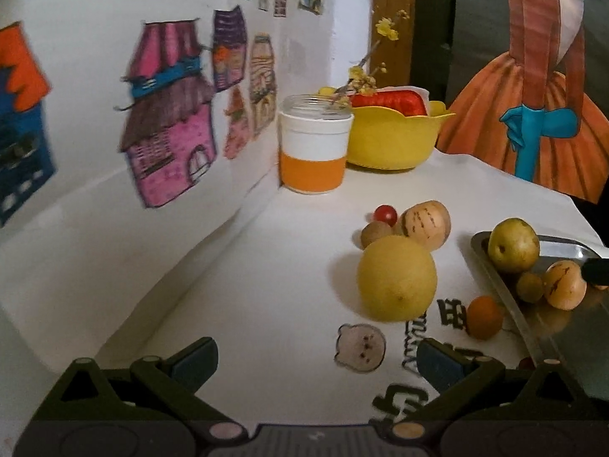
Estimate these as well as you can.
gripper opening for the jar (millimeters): 79
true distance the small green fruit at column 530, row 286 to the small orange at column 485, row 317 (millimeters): 72
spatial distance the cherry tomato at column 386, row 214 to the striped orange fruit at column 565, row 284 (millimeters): 186
